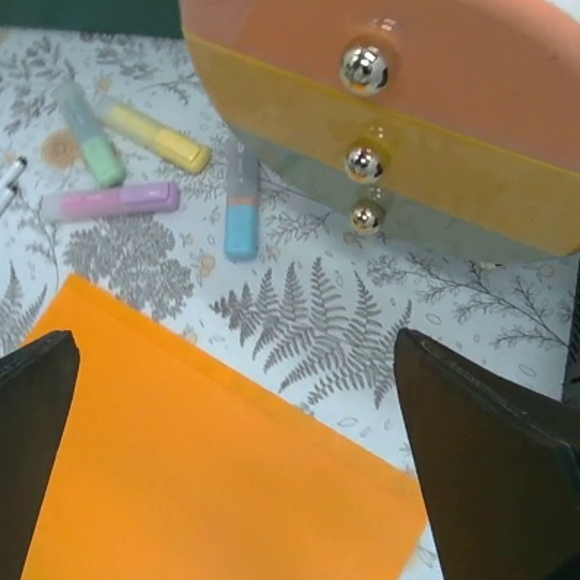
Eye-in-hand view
Against the green highlighter at x=100, y=155, in depth from the camera, the metal knob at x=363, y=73 is closer.
to get centred horizontally in the frame, the green highlighter at x=100, y=155 needs to go right.
direction to move the metal knob to reach the yellow highlighter at x=171, y=146, left or right: left
Pushing the metal knob to the yellow highlighter at x=171, y=146 moves it, in depth from the camera, farther
